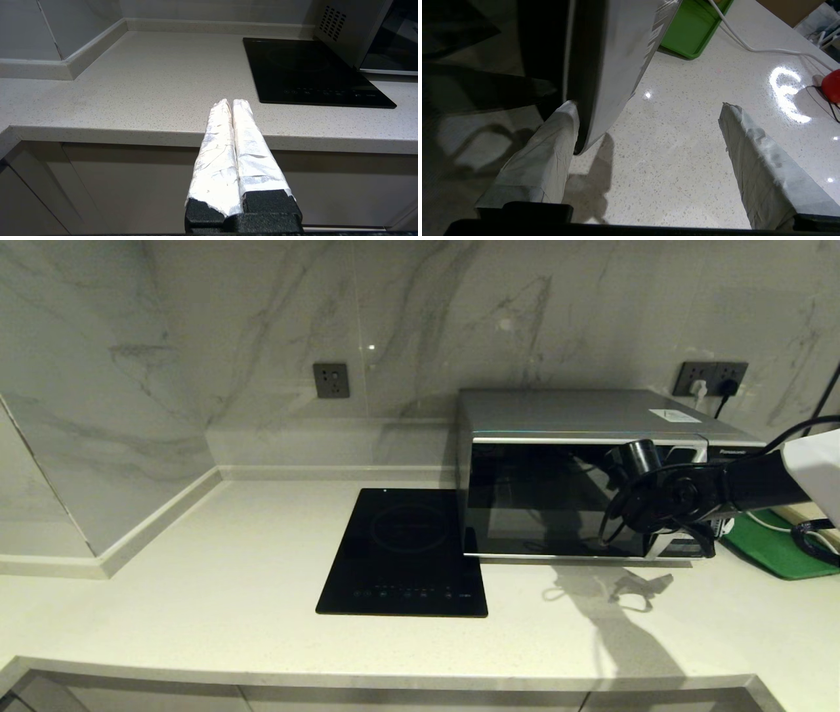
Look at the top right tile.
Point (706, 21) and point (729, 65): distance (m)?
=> Estimated: 0.123 metres.
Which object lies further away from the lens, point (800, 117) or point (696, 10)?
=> That would be point (696, 10).
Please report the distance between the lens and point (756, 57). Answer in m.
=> Depth: 0.494 metres.
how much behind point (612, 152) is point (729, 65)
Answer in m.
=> 0.164 metres.
